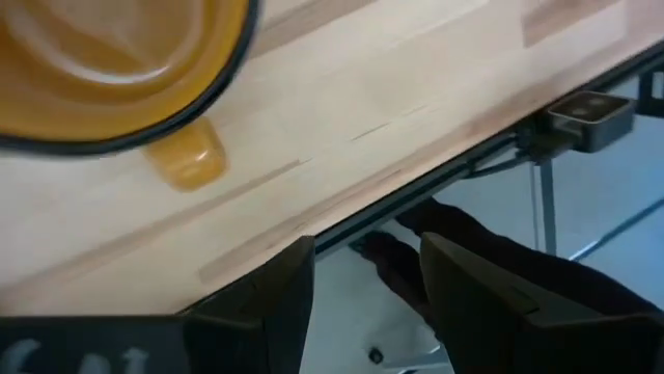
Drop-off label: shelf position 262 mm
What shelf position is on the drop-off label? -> The drop-off label gives a shelf position of 262 mm.
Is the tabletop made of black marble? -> No, it's light wood.
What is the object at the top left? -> It is a yellow-orange mug with a dark rim.
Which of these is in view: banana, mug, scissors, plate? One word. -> Mug
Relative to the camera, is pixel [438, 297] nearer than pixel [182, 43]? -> yes
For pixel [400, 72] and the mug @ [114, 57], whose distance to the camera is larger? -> pixel [400, 72]
